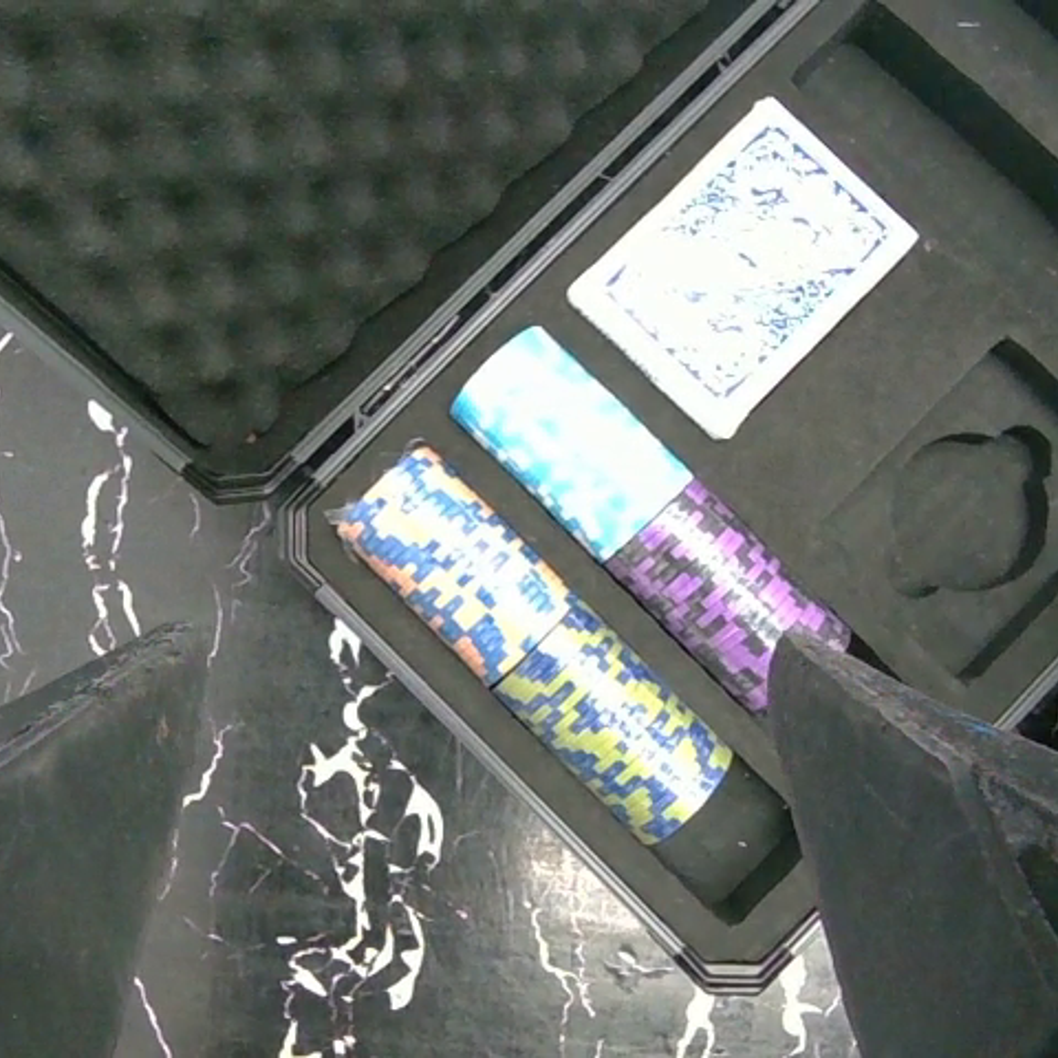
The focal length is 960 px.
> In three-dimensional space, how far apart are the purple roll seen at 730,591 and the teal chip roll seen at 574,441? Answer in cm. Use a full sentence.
The vector from the purple roll seen at 730,591 to the teal chip roll seen at 574,441 has a length of 6.3 cm.
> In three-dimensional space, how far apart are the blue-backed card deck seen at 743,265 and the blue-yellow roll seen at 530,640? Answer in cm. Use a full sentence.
The vector from the blue-backed card deck seen at 743,265 to the blue-yellow roll seen at 530,640 has a length of 13.3 cm.
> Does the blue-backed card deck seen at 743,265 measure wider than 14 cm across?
no
